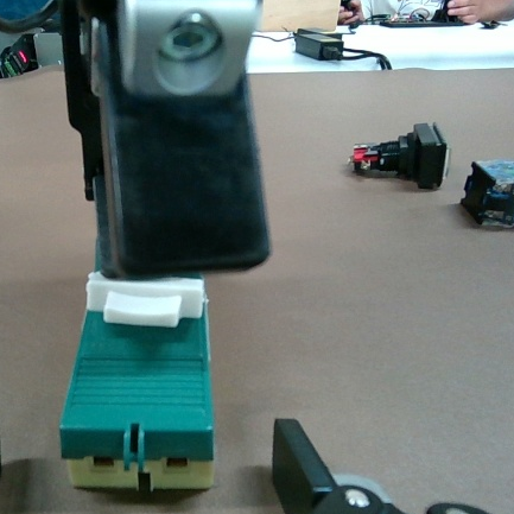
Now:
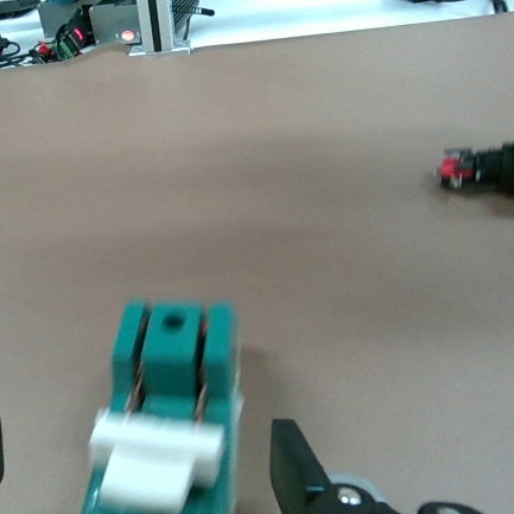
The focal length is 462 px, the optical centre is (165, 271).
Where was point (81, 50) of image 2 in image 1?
[24, 72]
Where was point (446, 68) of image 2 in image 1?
[350, 99]
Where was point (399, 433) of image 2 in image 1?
[339, 325]
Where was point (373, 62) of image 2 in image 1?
[291, 93]
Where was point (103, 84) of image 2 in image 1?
[50, 96]
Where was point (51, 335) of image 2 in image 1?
[17, 270]
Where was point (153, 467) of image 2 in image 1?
[145, 303]
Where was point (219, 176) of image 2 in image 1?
hidden
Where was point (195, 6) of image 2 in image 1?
hidden
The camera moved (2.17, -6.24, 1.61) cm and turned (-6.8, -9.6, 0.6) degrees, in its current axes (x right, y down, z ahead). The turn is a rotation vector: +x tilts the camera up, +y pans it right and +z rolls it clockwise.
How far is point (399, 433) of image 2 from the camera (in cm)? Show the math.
In image 1: (339, 325)
Lens distortion: small
With the camera's turn undone = (339, 325) rotated by (6.8, 9.6, -0.6) degrees = (433, 270)
Disparity in y = 270 - 433 = -163 px
Pixels from centre = 270 - 271 = -1 px
Depth = (focal length · move down - pixels from centre · move ahead) / disparity = (462 · (-6.24) - (-1) · 1.61) / (-163) = (-2882.88 - (-1.61)) / (-163) = -2881.27 / (-163) = 17.7 cm
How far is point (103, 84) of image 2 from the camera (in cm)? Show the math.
In image 1: (50, 96)
Lens distortion: small
With the camera's turn undone = (50, 96) rotated by (6.8, 9.6, -0.6) degrees = (124, 37)
Disparity in y = 37 - 84 = -47 px
Pixels from centre = 37 - 271 = -234 px
Depth = (focal length · move down - pixels from centre · move ahead) / disparity = (462 · (-6.24) - (-234) · 1.61) / (-47) = (-2882.88 - (-376.74)) / (-47) = -2506.14 / (-47) = 53.3 cm
